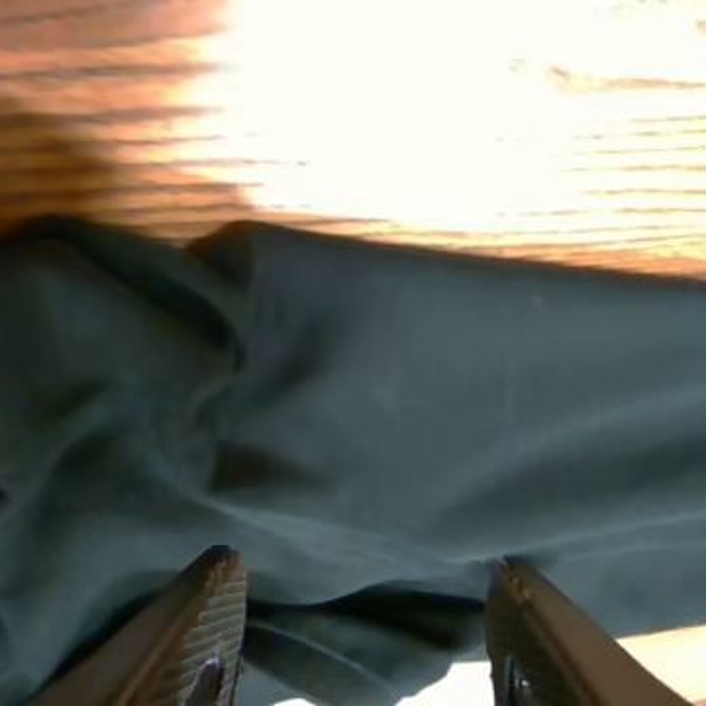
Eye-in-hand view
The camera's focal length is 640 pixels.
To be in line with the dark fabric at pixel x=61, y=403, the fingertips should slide 0.085 metres to the left.
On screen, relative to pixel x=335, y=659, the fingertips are higher.
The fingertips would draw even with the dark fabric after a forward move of 0.080 metres.
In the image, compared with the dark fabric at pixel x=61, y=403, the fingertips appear lower.
